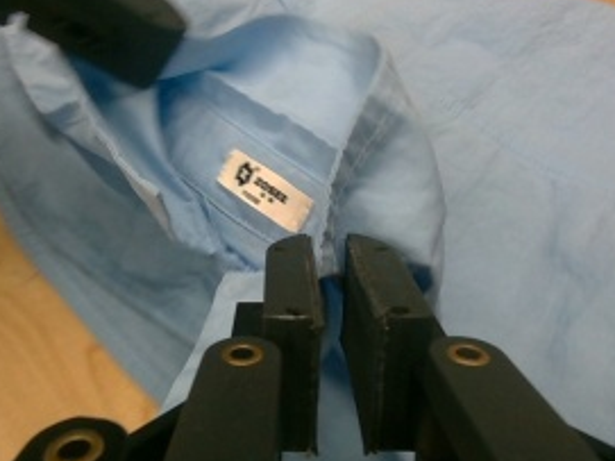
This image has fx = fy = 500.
If I'm looking through this camera, how far away is the point at (130, 244)?
[A] 17.6 cm
[B] 9.4 cm
[C] 5.0 cm
A
Are the camera and the label at (264, 185) separated by more than 23 cm?
[A] Yes
[B] No
B
Out of the point at (525, 26) and the point at (364, 212), which is closer in?
[A] the point at (364, 212)
[B] the point at (525, 26)
A
Need depth of the point at (366, 300) from the camera.
[A] 12.7 cm
[B] 5.1 cm
[C] 8.1 cm
[D] 3.3 cm
C
How far back from the lens is the point at (196, 105)?
[A] 16.7 cm
[B] 8.5 cm
A
Could you estimate how far the point at (62, 434) is from the camera?
[A] 2.9 cm
[B] 5.5 cm
B
